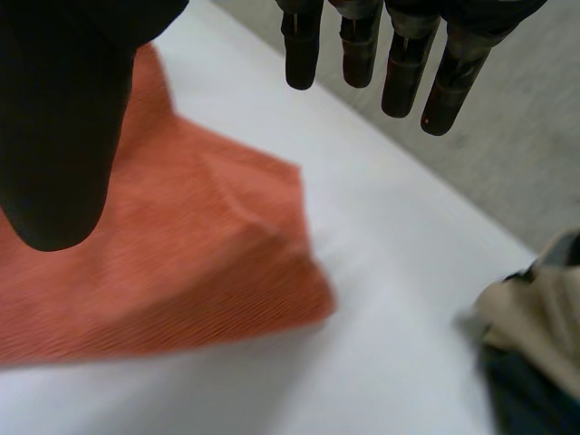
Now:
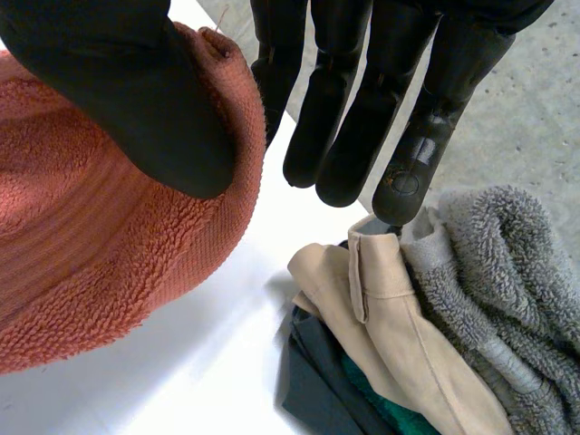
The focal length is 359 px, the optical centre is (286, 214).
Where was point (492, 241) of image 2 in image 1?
out of view
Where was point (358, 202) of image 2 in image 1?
[506, 234]
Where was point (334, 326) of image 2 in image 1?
[541, 361]
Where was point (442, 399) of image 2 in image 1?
out of view
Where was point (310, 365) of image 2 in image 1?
[521, 401]
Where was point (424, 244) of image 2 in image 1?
out of view
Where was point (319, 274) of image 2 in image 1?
[511, 311]
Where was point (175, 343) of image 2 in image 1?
[397, 382]
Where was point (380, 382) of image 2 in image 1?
out of view
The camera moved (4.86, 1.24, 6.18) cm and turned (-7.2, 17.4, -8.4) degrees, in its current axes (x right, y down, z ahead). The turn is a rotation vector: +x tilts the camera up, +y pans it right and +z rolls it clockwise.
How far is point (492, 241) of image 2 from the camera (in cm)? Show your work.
In image 1: out of view, so can't triangulate
Depth ≈ 18.0 cm
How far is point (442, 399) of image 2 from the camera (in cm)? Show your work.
In image 1: out of view, so can't triangulate
Depth ≈ 19.9 cm
